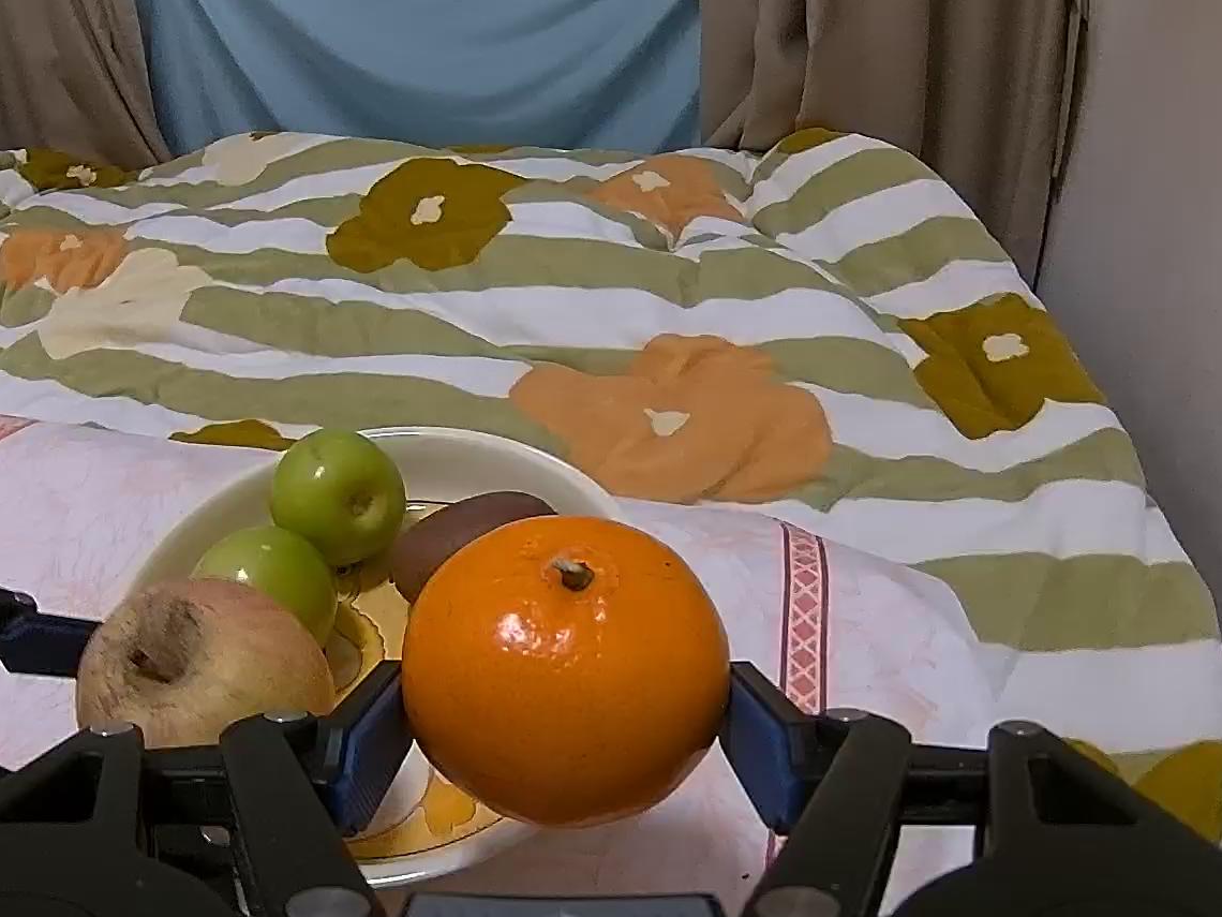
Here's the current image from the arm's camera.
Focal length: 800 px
Any idea how wide the large orange is? In cm, please. Leave out the unit.
Answer: 5.2
How far into the scene is the large orange, counting from the camera? In cm, please. Leave out the unit.
Answer: 11.5
Please tell me the depth of the brown fruit located at 414,550 as seen from the camera. In cm, please. Leave out the unit.
Answer: 28.0
